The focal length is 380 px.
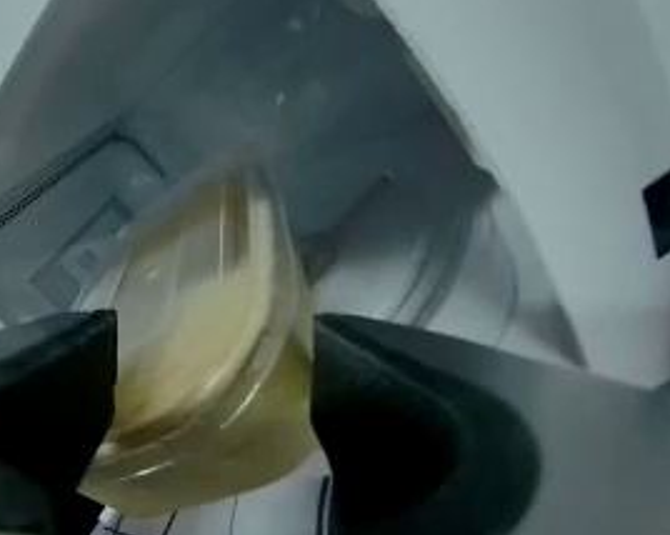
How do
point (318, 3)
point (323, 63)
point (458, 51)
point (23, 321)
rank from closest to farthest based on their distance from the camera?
1. point (458, 51)
2. point (23, 321)
3. point (318, 3)
4. point (323, 63)

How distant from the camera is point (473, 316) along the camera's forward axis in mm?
166

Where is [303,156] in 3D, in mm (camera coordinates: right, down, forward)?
(-26, -102, 346)

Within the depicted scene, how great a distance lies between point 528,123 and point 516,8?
0.02m

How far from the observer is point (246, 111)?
33.9 cm

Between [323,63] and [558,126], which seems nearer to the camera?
[558,126]

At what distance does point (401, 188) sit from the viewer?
256 mm

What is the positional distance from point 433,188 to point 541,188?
15.9cm

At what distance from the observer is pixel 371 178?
0.29 meters

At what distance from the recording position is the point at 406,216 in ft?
0.76

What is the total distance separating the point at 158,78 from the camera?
0.31 m

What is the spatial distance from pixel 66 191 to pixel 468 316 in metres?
0.32

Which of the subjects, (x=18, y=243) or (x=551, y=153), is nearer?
(x=551, y=153)

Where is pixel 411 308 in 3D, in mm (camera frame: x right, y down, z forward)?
(34, 19, 184)

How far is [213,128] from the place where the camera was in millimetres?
355

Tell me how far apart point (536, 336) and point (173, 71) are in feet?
1.15

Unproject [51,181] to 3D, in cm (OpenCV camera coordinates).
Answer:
(-23.5, -6.0, 25.3)

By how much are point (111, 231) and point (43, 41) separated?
0.30 m

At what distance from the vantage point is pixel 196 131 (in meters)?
0.36

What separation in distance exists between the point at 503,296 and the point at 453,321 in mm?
22

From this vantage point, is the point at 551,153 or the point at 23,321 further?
the point at 23,321

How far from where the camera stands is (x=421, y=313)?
18.0cm

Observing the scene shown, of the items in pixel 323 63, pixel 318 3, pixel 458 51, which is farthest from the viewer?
pixel 323 63
